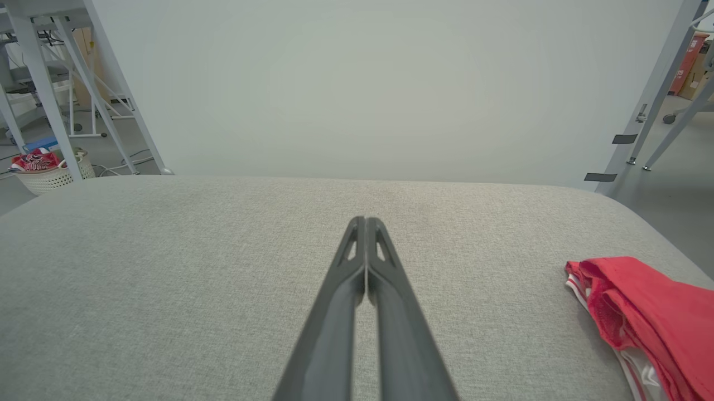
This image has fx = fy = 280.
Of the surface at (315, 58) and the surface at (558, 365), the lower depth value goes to the surface at (558, 365).
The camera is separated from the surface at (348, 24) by 53.6 cm.
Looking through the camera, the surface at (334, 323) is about 6.5 cm away.
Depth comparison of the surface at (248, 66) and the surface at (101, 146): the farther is the surface at (101, 146).
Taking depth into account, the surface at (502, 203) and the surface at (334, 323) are 41.2 cm apart.
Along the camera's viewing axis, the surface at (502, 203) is 40.9 cm out.
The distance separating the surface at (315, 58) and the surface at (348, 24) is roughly 9.7 cm.
